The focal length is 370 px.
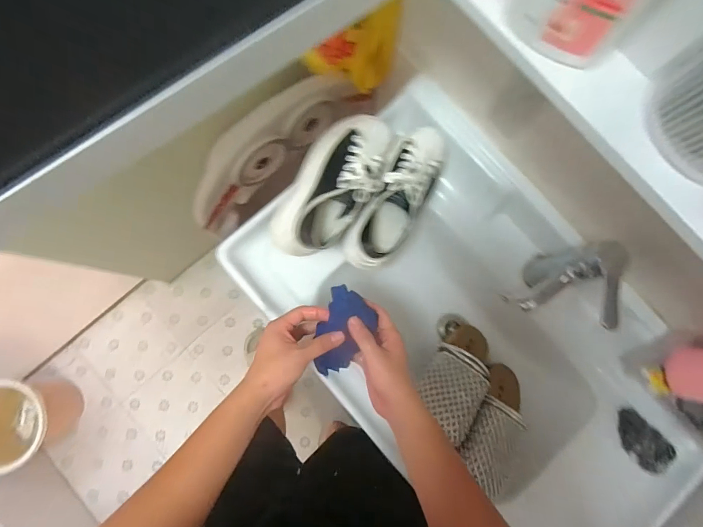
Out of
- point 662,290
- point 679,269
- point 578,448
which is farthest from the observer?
point 578,448

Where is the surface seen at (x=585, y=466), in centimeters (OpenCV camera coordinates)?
(40.2, 34.8, 64.2)

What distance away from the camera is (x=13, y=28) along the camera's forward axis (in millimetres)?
320

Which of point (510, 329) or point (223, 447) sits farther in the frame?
point (510, 329)

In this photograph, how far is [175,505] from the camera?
0.37 metres

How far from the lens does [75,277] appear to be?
176.1cm

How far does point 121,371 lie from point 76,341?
193mm

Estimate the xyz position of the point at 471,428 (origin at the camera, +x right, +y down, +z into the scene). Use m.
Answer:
(0.202, 0.277, 0.628)

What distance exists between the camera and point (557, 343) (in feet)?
2.23

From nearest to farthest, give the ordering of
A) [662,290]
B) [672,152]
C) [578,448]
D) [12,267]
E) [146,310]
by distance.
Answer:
[672,152] → [662,290] → [578,448] → [146,310] → [12,267]

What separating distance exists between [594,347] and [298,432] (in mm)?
1079

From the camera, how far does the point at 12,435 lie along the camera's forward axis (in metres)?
1.22

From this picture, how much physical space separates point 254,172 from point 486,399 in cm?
60.2

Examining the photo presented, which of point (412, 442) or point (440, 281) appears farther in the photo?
point (440, 281)

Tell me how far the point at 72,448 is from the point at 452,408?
1436 millimetres

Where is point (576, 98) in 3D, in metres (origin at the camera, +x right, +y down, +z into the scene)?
(0.252, -0.184, 0.418)

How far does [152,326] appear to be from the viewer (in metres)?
1.40

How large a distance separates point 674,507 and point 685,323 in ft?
1.00

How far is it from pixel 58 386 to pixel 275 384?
1.37m

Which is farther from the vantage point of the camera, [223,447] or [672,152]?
[223,447]

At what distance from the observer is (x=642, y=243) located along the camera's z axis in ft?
1.70

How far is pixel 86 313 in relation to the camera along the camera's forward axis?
5.958 feet

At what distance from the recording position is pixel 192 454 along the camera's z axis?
392 millimetres
